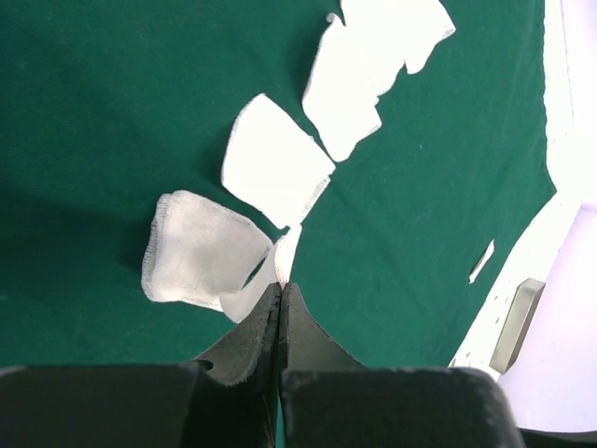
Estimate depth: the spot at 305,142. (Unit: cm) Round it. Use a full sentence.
The spot at 305,142 sits 19 centimeters from the camera.
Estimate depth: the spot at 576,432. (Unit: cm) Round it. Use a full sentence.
The spot at 576,432 sits 44 centimeters from the camera.
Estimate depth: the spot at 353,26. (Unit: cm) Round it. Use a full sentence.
The spot at 353,26 sits 19 centimeters from the camera.
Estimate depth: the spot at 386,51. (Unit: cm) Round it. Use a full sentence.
The spot at 386,51 sits 22 centimeters from the camera.
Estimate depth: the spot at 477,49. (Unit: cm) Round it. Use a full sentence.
The spot at 477,49 sits 29 centimeters from the camera.
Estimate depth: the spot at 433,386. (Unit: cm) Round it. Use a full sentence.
The spot at 433,386 sits 3 centimeters from the camera.
